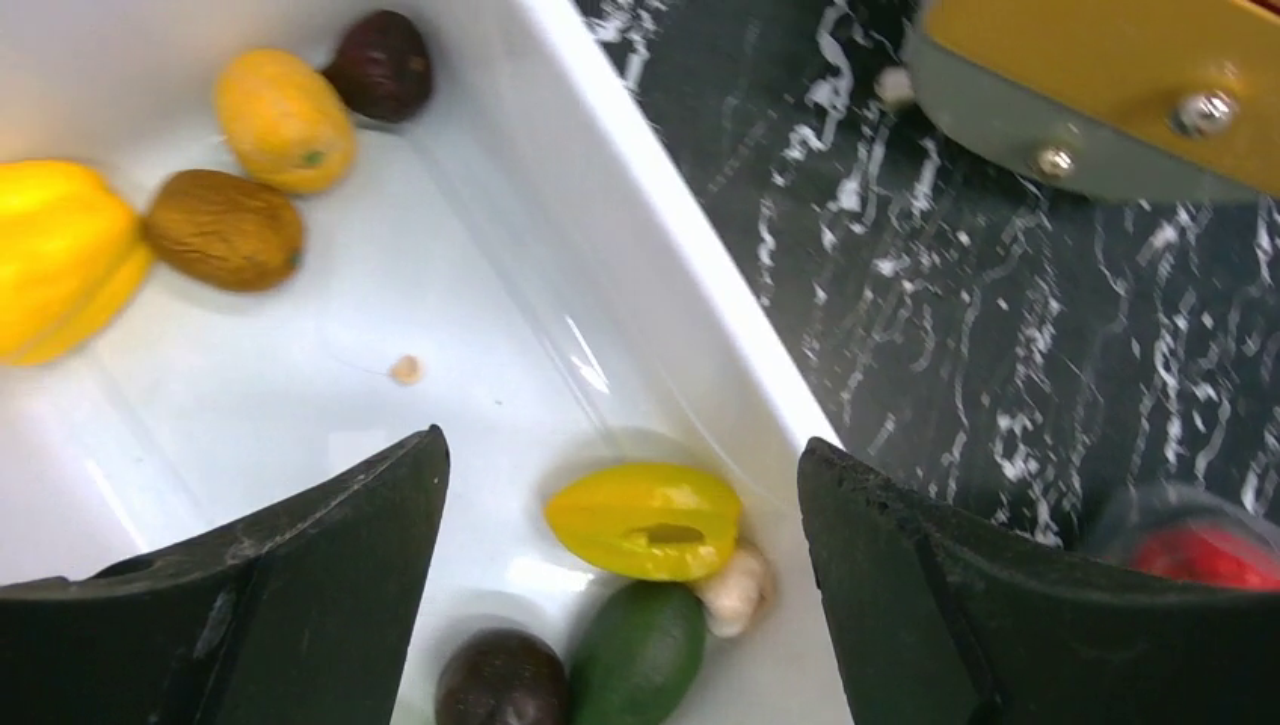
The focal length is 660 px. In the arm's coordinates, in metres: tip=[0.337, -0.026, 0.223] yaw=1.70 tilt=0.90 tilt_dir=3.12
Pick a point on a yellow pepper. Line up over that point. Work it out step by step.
Yellow pepper: at (77, 257)
Spot straight below the gripper: (556, 409)
Error right in the picture ≈ -0.206 m
Error up in the picture ≈ 0.068 m
Picture right, in the arm's axes = (cos(yaw), sin(yaw)) = (cos(1.70), sin(1.70)) = (-0.129, 0.992)
Picture up, in the arm's axes = (-sin(yaw), cos(yaw)) = (-0.992, -0.129)
Move = error right × picture right + error up × picture up = -0.206 × (-0.129, 0.992) + 0.068 × (-0.992, -0.129) = (-0.041, -0.213) m
Goal = tip + move = (0.337, -0.026) + (-0.041, -0.213) = (0.296, -0.239) m
Length of the move = √((-0.041)² + (-0.213)²) = 0.217 m
Lined up already (within 0.02 m)? 0.217 ≥ 0.02, so no
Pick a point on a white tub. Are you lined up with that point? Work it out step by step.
White tub: at (518, 260)
Spot straight below the gripper: (556, 409)
Error right in the picture ≈ -0.021 m
Error up in the picture ≈ 0.080 m
Picture right, in the arm's axes = (cos(yaw), sin(yaw)) = (cos(1.70), sin(1.70)) = (-0.129, 0.992)
Picture up, in the arm's axes = (-sin(yaw), cos(yaw)) = (-0.992, -0.129)
Move = error right × picture right + error up × picture up = -0.021 × (-0.129, 0.992) + 0.080 × (-0.992, -0.129) = (-0.077, -0.031) m
Goal = tip + move = (0.337, -0.026) + (-0.077, -0.031) = (0.260, -0.057) m
Length of the move = √((-0.077)² + (-0.031)²) = 0.083 m
Lined up (within 0.02 m)? 0.083 ≥ 0.02, so no
